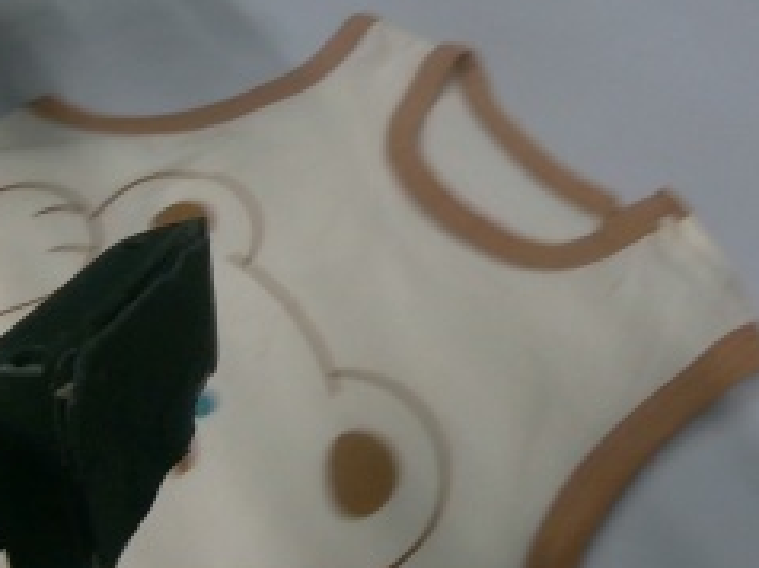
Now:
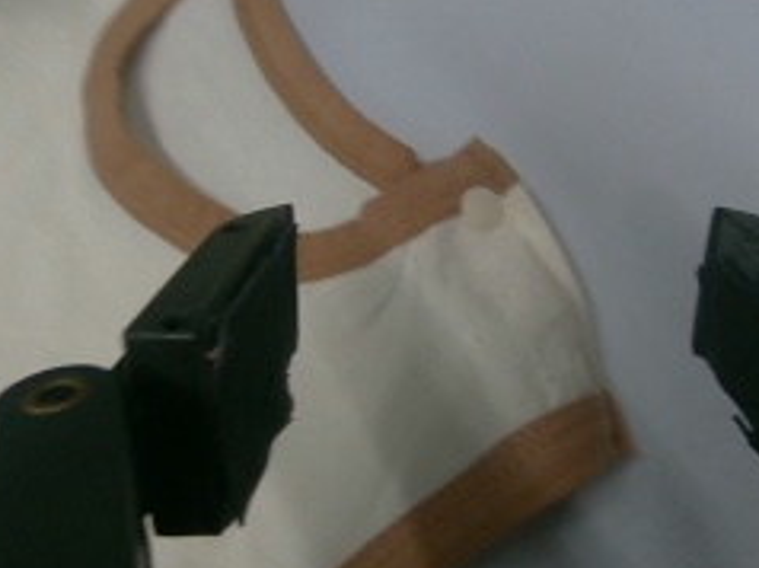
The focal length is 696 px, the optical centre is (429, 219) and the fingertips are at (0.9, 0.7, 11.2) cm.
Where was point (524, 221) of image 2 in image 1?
[699, 234]
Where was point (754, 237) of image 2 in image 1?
out of view
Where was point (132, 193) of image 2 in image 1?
[441, 217]
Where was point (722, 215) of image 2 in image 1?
out of view
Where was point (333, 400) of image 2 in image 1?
[591, 335]
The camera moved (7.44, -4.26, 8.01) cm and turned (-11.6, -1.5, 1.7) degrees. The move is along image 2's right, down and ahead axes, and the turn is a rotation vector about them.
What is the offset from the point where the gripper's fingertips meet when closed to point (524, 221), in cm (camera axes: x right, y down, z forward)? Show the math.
Match in image 1: (699, 234)
Lens distortion: small
Corrected for the turn = (699, 234) rotated by (11.6, 1.5, -1.7) degrees = (723, 82)
Parallax in x = 723 - 524 = 199 px
Pixels from centre = 723 - 429 = 294 px
Depth = (focal length * move right - pixels from centre * move ahead) / parallax = (696 * 7.44 - 294 * 8.01) / 199 = (5178.24 - 2354.94) / 199 = 2823.3 / 199 = 14.2 cm
Right of the camera = (x - centre x) * depth / focal length = (524 - 429) * 14.2 / 696 = 1.9 cm
Down from the camera = (y - centre y) * depth / focal length = (221 - 219) * 14.2 / 696 = 0.0 cm
Offset = (right, down, depth) - fingertips = (1.9, 0.0, 14.2) - (0.9, 0.7, 11.2) = (1.0, -0.7, 3.0) cm
Between the fingers? no
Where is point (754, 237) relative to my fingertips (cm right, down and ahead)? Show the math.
Match in image 1: out of view, so can't triangulate
Depth by eye ~ 8.7 cm
Right of the camera = (x - centre x) * depth / focal length = (754 - 429) * 8.7 / 696 = 4.1 cm
Down from the camera = (y - centre y) * depth / focal length = (237 - 219) * 8.7 / 696 = 0.2 cm
Offset = (right, down, depth) - fingertips = (4.1, 0.2, 8.7) - (0.9, 0.7, 11.2) = (3.2, -0.5, -2.5) cm
Between the fingers? maybe
